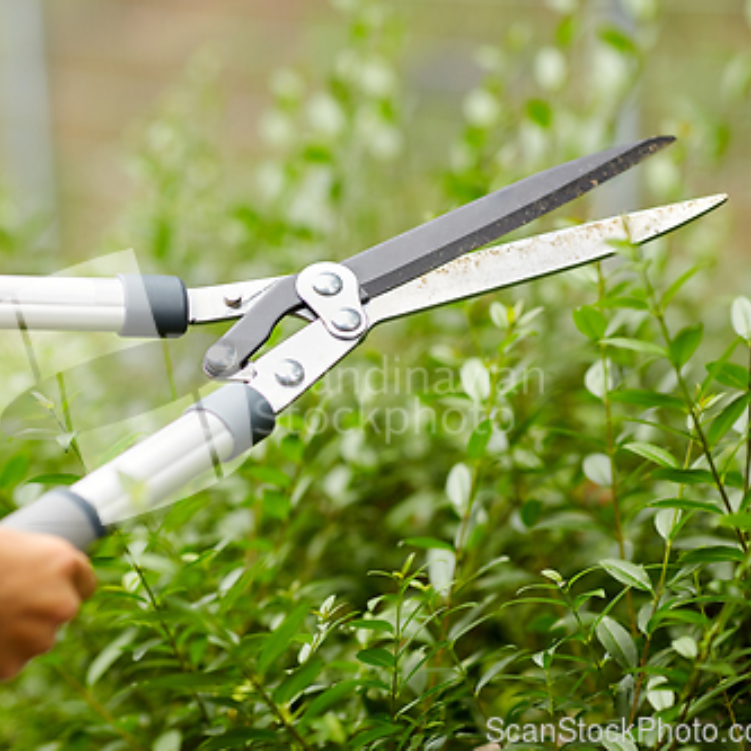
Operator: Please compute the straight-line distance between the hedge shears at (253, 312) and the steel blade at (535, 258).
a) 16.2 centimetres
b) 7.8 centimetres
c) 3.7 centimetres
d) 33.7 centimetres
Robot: a)
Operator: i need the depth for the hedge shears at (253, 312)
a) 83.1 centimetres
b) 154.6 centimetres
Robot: a)
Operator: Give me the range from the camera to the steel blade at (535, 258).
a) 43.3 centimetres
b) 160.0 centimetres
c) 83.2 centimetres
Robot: c)
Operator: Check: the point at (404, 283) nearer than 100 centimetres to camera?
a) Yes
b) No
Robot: a)
